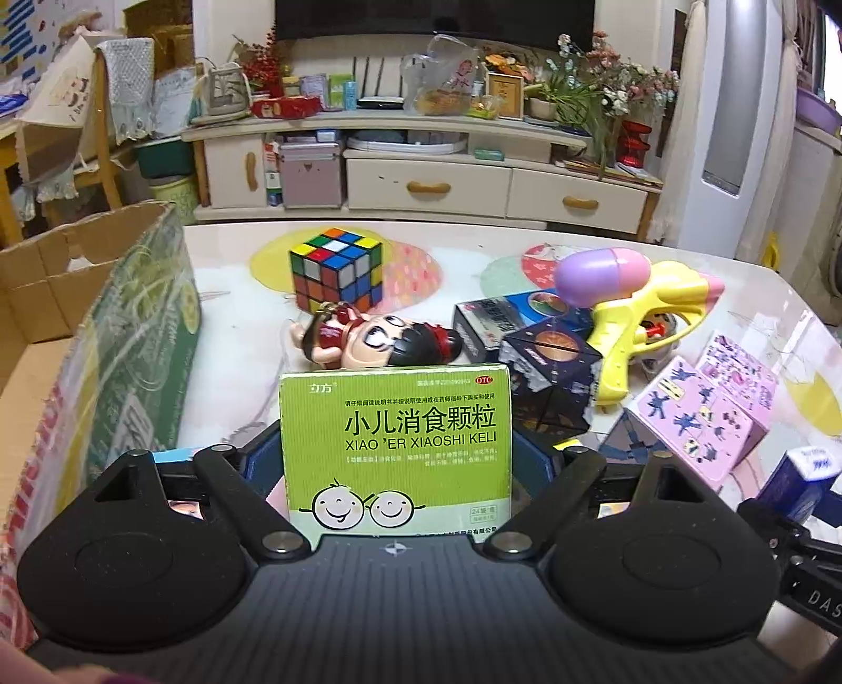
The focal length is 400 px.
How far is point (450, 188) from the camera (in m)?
1.151
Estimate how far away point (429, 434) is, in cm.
11.5
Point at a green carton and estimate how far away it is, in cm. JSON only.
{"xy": [397, 442], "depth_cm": 11.4}
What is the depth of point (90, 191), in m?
1.143
